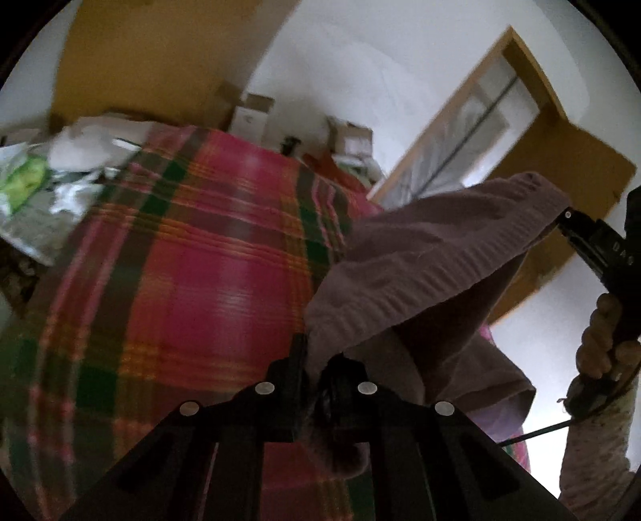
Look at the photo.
[request] Can you tell how far the surface at (x=126, y=247) is from the camera?
a) 0.05 m b) 0.34 m c) 0.18 m d) 0.09 m
[reply] c) 0.18 m
[request] What's the z-distance of the surface at (x=379, y=411) from the camera?
a) 0.07 m b) 0.04 m c) 0.03 m d) 0.02 m
[reply] a) 0.07 m
[request] Quick one: depth of the surface at (x=273, y=177)?
a) 0.10 m b) 0.19 m c) 0.38 m
[reply] c) 0.38 m
[request] Work out how far the surface at (x=153, y=169) is from the camera's viewpoint.
a) 0.35 m b) 0.24 m
[reply] b) 0.24 m
[request] What's the depth of the surface at (x=279, y=192) in this frame?
a) 3.36 m b) 1.60 m c) 0.37 m d) 0.77 m
[reply] c) 0.37 m
[request] What's the distance from my viewpoint to the surface at (x=475, y=169)?
a) 6.25 m b) 3.13 m c) 1.57 m
[reply] c) 1.57 m
